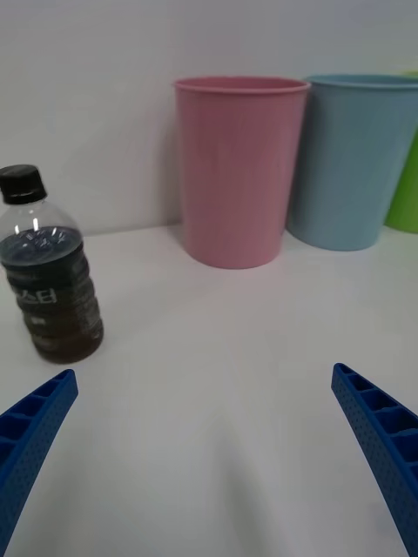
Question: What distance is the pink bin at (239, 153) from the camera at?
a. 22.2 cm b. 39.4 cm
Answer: b

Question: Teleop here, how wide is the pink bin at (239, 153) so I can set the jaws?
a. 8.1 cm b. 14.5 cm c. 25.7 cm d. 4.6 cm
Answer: b

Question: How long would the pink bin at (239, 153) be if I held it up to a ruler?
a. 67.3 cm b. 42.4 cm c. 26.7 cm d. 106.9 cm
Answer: c

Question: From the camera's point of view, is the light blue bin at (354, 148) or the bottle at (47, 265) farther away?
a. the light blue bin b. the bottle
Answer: a

